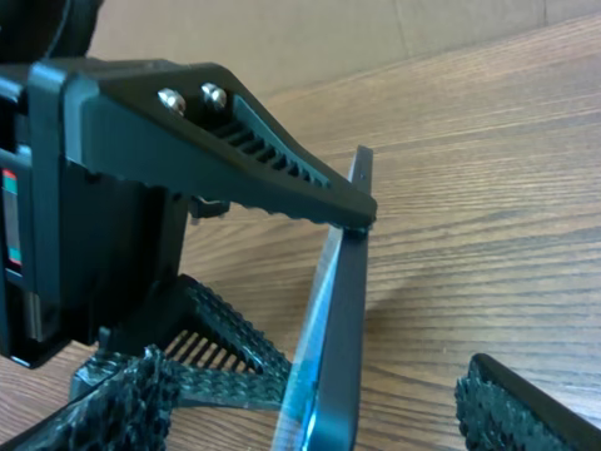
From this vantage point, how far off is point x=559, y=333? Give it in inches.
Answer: about 8.2 in
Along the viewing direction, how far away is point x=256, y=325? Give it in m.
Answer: about 0.313 m
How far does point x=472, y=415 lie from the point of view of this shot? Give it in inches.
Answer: about 3.5 in
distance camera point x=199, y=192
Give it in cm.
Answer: about 10.2 cm
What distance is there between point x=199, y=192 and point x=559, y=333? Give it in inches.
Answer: about 8.1 in
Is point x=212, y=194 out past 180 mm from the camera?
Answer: no
